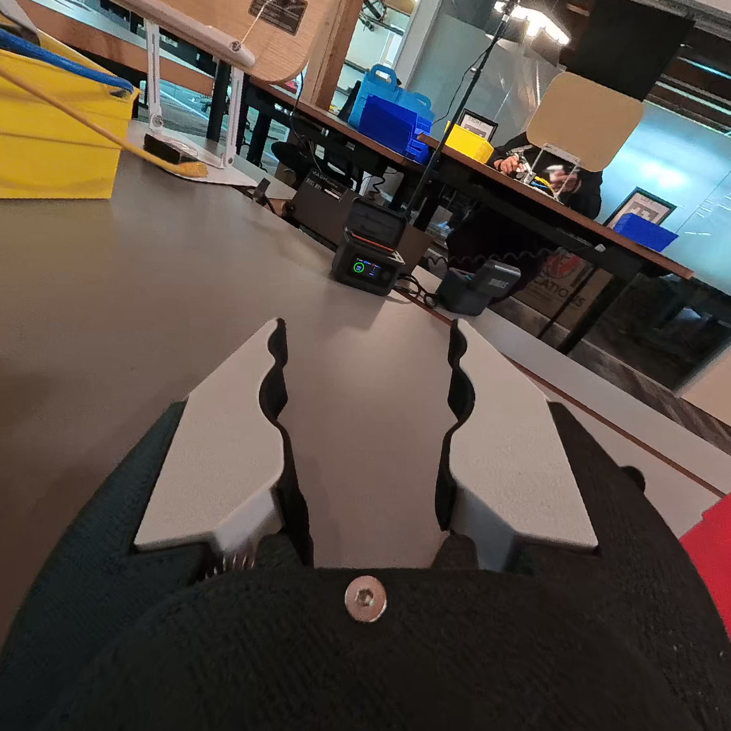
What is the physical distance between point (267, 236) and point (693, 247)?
3.95 m

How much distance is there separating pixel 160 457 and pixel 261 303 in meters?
0.25

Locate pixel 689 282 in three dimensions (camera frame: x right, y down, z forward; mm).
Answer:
(2862, -744, 3101)

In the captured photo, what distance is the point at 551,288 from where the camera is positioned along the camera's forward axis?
3604 millimetres

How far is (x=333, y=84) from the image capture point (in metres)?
2.50

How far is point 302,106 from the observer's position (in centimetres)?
165.8

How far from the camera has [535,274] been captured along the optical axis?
75.91 inches

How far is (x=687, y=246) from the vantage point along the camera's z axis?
297.5cm

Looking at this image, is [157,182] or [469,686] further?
[157,182]

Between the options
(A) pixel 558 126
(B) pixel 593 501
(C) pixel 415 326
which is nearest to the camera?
(B) pixel 593 501

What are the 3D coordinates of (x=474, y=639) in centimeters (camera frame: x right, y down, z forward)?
(1.4, 3.5, 4.7)

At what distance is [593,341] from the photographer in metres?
3.56

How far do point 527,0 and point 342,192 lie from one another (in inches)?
51.09

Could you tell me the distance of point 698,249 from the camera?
295.7cm

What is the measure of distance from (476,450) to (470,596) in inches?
1.25

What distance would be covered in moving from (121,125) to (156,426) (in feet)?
1.15

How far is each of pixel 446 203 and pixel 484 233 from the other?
2061mm

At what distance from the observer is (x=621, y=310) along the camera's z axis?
341.4 centimetres

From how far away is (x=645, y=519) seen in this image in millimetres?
65

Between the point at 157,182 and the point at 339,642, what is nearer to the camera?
the point at 339,642

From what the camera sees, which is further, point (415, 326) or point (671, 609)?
point (415, 326)

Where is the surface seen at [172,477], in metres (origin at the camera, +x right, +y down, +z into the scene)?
(-0.039, 0.022, 0.074)

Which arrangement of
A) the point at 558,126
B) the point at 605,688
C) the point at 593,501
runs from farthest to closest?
1. the point at 558,126
2. the point at 593,501
3. the point at 605,688
